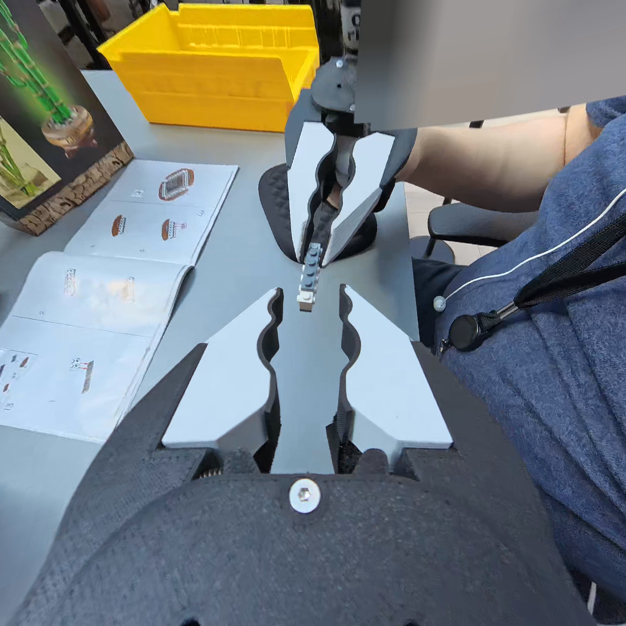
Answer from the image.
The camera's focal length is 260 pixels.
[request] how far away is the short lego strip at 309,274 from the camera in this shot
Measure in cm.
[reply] 16.4
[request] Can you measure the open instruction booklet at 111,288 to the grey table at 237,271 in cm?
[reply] 13.8
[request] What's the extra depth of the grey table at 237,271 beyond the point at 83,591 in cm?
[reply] 27.0
